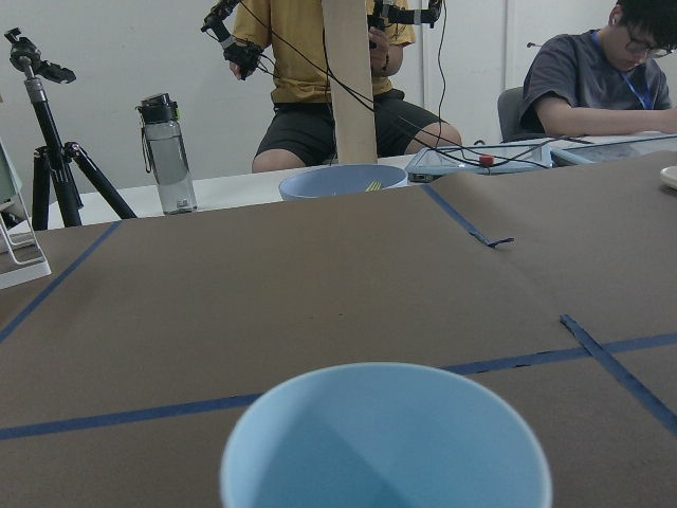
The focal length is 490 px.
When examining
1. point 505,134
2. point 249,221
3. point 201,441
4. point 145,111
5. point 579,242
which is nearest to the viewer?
point 201,441

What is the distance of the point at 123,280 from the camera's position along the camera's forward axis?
45.7cm

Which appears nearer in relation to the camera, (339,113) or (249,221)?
(249,221)

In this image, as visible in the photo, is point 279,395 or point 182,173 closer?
point 279,395

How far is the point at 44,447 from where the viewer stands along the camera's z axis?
261 mm

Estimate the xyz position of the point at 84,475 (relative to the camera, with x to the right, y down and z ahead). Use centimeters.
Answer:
(-12.5, 10.7, 23.9)

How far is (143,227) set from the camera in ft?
1.982

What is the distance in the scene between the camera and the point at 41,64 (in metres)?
0.721

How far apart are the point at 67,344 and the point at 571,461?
1.095ft

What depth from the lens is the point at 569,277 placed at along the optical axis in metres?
0.377

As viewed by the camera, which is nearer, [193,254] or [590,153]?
[193,254]

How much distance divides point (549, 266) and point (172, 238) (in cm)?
38.9

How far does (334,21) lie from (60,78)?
1.982 ft

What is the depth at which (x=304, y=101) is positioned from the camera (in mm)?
1582

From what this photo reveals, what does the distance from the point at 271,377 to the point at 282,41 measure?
4.918ft

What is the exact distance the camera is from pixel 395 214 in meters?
0.558

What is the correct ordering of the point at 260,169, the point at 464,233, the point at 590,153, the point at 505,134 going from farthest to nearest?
the point at 505,134 > the point at 260,169 > the point at 590,153 > the point at 464,233

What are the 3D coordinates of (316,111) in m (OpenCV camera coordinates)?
(-0.071, -0.462, 1.566)

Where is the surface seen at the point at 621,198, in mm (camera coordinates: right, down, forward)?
(306, -63, 532)

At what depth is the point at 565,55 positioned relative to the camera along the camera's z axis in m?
1.432

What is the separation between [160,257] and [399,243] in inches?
9.56

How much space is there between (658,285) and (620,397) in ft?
0.467

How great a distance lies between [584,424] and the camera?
9.39 inches
